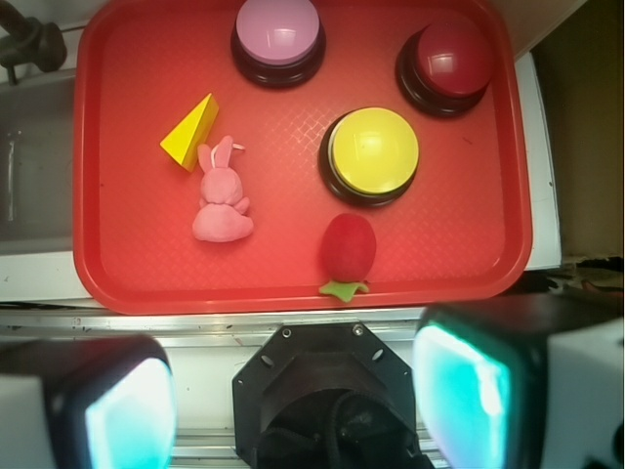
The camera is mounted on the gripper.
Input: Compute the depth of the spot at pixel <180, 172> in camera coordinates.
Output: 0.287 m or so.
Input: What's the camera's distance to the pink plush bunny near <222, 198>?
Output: Approximately 0.255 m.
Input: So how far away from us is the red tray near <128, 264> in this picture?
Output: The depth is 0.283 m.
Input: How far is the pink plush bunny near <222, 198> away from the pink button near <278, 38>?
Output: They're about 0.141 m apart.
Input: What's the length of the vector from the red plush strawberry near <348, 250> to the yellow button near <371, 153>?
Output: Around 0.080 m.
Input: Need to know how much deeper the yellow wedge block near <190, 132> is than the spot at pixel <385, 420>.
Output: My estimate is 0.057 m.
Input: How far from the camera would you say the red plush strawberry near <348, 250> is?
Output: Somewhere near 0.251 m.
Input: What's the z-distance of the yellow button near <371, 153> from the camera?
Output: Depth: 0.258 m.
